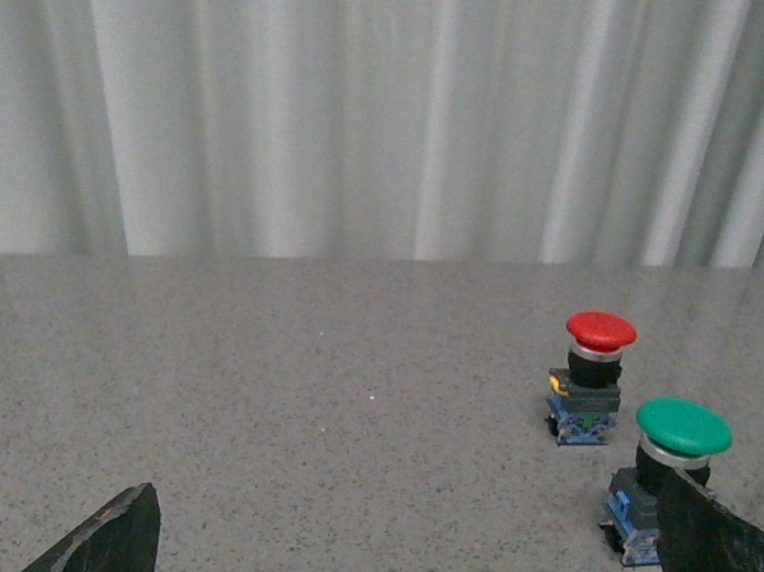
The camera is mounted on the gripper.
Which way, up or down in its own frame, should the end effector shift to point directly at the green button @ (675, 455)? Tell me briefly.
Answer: You'd move down.
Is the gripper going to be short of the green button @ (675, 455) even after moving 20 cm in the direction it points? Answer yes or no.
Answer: No
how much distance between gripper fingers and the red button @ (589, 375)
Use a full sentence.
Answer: The distance separating the red button @ (589, 375) from the fingertips is 28.5 cm.
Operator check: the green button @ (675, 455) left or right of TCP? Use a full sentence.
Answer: Relative to the end effector, the green button @ (675, 455) falls on the right.
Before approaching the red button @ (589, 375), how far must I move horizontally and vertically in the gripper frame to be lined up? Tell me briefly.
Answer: Move 13.6 cm right and 10.9 cm down.
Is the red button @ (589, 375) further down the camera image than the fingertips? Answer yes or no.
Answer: No.
